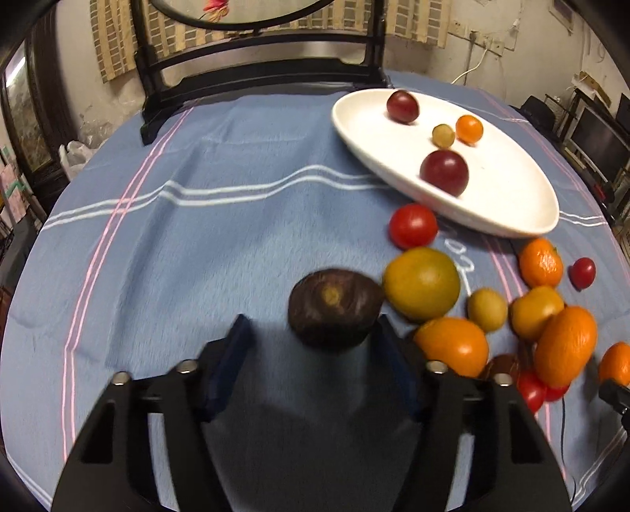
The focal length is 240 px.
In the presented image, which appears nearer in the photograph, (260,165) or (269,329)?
(269,329)

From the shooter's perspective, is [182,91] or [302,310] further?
[182,91]

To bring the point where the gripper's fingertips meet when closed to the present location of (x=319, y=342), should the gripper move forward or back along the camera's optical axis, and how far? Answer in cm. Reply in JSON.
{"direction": "back", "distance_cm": 2.6}

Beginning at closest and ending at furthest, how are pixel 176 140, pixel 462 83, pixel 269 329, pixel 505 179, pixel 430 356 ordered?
pixel 430 356
pixel 269 329
pixel 505 179
pixel 176 140
pixel 462 83

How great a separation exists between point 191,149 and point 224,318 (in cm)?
19.2

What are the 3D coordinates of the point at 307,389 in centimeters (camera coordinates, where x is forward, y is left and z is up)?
(10.3, 0.2, -6.2)

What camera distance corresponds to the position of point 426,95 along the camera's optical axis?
25.3 cm

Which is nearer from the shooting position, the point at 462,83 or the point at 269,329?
the point at 269,329

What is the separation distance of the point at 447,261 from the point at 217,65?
1.11 meters

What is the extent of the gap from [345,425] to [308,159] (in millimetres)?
192

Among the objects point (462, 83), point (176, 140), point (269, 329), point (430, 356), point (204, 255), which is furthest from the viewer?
point (462, 83)

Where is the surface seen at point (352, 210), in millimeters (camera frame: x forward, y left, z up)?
(165, -29, 34)

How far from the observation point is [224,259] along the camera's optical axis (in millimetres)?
143

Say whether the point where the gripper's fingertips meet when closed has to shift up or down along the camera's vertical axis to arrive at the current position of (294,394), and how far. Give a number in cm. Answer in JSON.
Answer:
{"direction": "down", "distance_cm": 2.9}

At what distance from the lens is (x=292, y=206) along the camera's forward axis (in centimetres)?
16.3

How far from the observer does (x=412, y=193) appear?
145mm

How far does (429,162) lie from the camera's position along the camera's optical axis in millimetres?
148

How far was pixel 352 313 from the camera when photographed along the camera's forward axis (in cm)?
10.3

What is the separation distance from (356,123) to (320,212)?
5.12 inches

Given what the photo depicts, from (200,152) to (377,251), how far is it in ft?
0.65

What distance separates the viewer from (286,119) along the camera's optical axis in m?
0.26

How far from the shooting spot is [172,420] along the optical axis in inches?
1.84

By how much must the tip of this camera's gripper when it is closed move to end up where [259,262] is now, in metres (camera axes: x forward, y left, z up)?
(0.011, 0.031, 0.033)

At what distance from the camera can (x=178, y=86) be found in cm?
26.0

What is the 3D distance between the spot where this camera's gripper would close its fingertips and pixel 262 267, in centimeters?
4.2

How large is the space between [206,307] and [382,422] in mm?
110

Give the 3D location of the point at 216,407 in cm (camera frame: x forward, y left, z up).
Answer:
(6.3, 3.0, -4.8)
